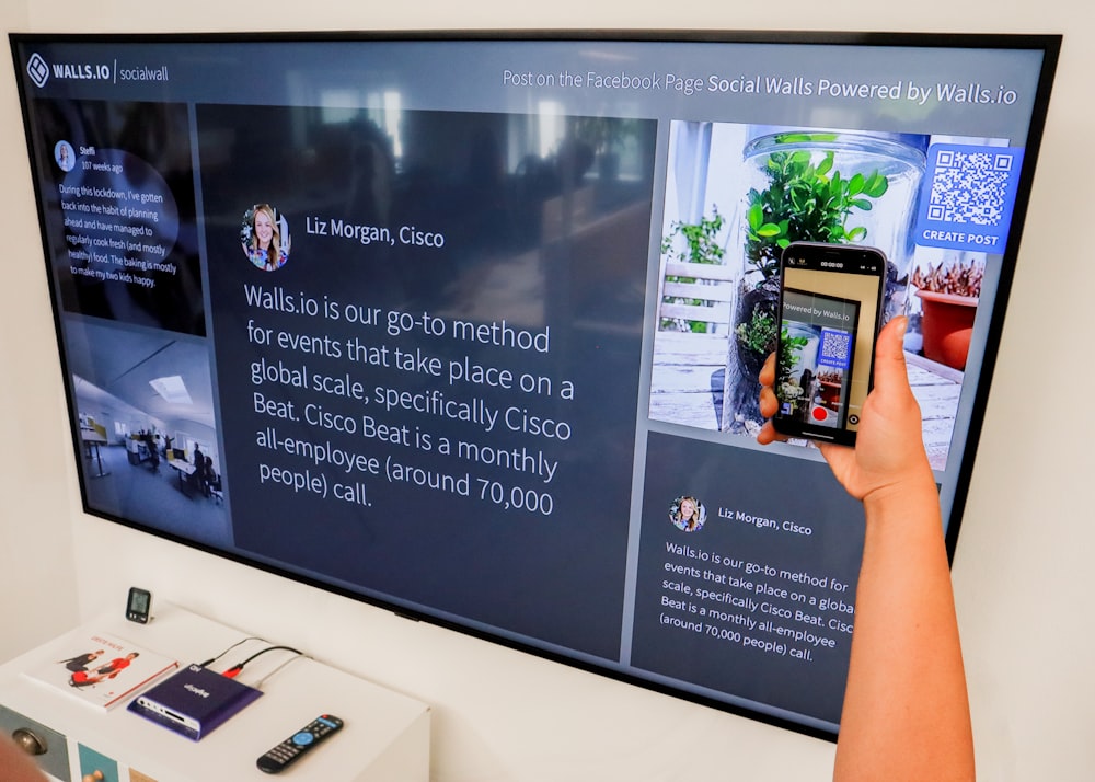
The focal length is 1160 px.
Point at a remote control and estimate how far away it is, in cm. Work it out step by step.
Position in the image: (299, 744)
Edge pixels: (260, 769), (337, 717)
Span in the image = sqrt((337 - 260)**2 + (769 - 717)**2) = 93 px
Physical span ~ 11.4 cm
Distance from the camera = focal length * physical span / span in the image = 1160 * 11.4 / 93 = 142.2 cm
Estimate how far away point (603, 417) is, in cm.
128.4
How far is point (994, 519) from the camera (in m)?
1.195
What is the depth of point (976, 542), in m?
1.211
